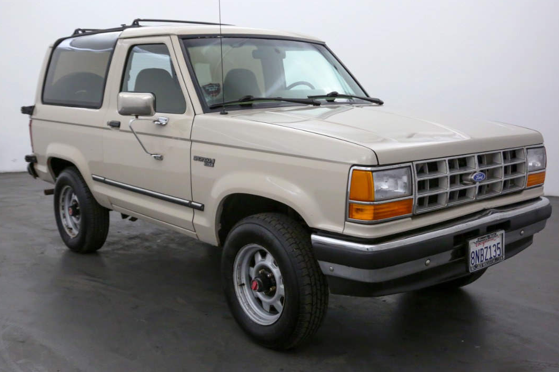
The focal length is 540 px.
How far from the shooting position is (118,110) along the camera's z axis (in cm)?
351

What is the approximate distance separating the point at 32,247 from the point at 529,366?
424 cm

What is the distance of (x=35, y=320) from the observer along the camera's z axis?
11.3 feet

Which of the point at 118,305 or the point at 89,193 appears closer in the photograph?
the point at 118,305

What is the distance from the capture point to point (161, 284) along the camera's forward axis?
4.08 m

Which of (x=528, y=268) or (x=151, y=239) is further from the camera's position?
(x=151, y=239)

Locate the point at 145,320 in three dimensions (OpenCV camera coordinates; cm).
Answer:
(-86, 86, 343)

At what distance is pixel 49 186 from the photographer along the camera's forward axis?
27.1ft

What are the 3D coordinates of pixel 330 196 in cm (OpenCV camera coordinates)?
(24, 5, 255)

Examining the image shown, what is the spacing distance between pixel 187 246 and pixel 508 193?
3.01 meters

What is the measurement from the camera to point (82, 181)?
14.8 feet

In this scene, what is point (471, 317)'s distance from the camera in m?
3.45

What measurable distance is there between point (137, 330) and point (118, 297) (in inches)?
23.8

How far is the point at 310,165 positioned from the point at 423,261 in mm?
723

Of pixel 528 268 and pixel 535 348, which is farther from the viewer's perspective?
pixel 528 268

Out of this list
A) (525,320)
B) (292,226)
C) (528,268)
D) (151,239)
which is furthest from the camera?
(151,239)

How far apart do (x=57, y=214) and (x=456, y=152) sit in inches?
144

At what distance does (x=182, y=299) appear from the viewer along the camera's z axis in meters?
3.78

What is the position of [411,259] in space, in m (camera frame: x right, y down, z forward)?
(0.62, 0.35, 2.53)

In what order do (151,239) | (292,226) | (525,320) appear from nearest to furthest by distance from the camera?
(292,226)
(525,320)
(151,239)

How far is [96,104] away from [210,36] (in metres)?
1.18

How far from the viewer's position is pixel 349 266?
2492 mm

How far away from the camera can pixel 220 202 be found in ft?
10.3
